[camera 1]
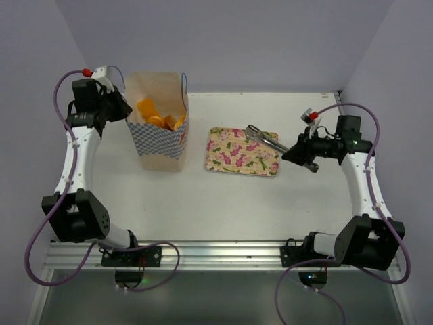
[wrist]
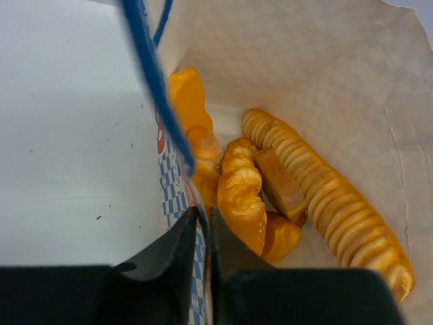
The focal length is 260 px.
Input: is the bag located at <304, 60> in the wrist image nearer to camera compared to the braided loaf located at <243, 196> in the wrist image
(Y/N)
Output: N
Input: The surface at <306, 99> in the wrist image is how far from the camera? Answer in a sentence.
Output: The depth of the surface at <306, 99> in the wrist image is 32.5 cm.
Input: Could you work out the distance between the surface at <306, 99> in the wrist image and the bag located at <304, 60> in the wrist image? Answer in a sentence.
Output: Measured in 3D, the distance from the surface at <306, 99> in the wrist image to the bag located at <304, 60> in the wrist image is 7.0 cm.
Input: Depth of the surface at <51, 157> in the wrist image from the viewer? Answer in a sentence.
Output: Relative to the camera, the surface at <51, 157> in the wrist image sits at a depth of 34.1 cm.
